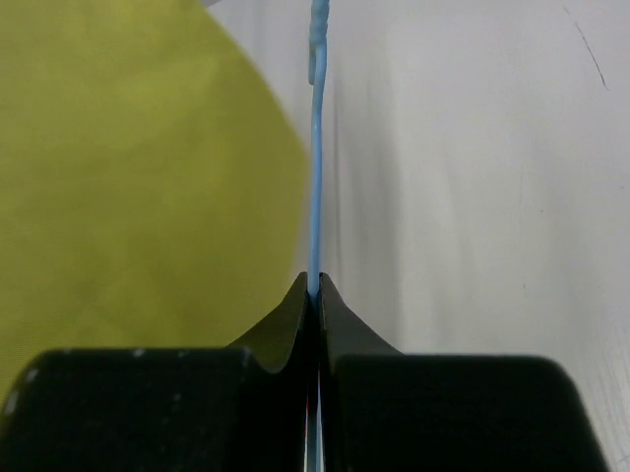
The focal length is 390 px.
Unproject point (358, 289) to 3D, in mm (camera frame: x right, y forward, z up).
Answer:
(34, 331, -43)

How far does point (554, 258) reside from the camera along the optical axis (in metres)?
0.271

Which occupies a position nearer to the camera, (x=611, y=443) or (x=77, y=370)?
(x=77, y=370)

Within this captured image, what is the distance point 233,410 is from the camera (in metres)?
0.032

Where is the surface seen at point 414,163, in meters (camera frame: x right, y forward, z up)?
(0.086, 0.346, 0.068)

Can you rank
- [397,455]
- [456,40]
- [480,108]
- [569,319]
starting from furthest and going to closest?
1. [456,40]
2. [480,108]
3. [569,319]
4. [397,455]

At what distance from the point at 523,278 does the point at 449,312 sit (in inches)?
2.26

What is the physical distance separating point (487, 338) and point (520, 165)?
138 millimetres

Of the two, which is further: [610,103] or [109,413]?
[610,103]

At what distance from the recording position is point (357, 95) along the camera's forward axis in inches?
15.85

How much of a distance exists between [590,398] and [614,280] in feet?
0.255

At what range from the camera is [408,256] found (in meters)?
0.320

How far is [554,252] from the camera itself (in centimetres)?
27.2

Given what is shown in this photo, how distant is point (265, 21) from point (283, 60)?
94 millimetres

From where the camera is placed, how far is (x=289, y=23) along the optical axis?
495 millimetres

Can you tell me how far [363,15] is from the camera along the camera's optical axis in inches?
17.28

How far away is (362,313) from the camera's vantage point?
32.2 cm
